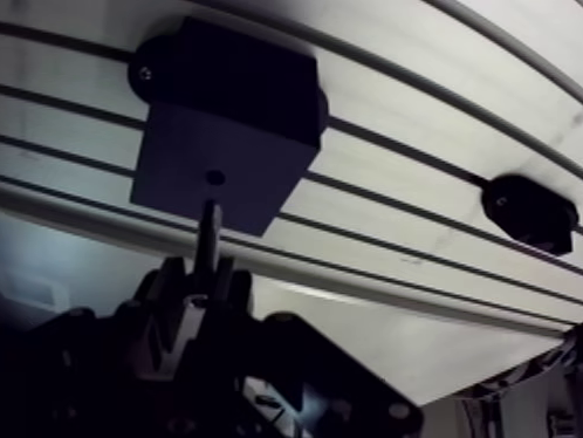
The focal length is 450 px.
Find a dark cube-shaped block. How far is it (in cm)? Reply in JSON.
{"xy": [226, 87], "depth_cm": 18.9}
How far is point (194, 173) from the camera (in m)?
0.21
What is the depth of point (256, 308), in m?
0.46
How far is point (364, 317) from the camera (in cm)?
47.0
